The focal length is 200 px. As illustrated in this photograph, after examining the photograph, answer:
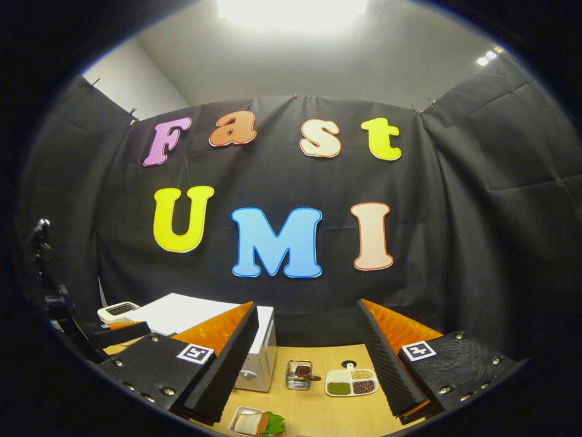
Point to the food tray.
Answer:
(231,427)

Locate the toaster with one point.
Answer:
(119, 311)

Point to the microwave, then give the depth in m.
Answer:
[262,354], 0.351 m

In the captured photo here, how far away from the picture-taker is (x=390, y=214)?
733 millimetres

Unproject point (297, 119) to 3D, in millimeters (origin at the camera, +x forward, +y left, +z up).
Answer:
(798, -21, 527)

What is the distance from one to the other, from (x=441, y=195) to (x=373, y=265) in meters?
0.495

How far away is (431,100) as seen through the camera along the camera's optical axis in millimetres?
703

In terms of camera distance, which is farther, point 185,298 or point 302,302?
point 302,302

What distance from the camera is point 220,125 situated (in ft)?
2.552

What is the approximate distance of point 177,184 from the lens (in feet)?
2.413

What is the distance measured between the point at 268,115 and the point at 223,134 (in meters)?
0.234

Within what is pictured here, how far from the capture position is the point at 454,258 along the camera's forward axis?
0.570 meters

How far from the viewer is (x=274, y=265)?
0.715 metres

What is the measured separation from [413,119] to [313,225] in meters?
0.887

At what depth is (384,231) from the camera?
722 mm

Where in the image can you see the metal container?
(298, 374)

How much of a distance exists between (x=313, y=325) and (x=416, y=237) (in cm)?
59.8

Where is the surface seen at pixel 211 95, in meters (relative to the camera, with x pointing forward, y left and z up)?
(1.701, 0.967, 1.635)

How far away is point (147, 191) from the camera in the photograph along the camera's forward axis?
2.385 feet

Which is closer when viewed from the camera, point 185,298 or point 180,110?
point 185,298

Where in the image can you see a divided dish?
(351, 382)
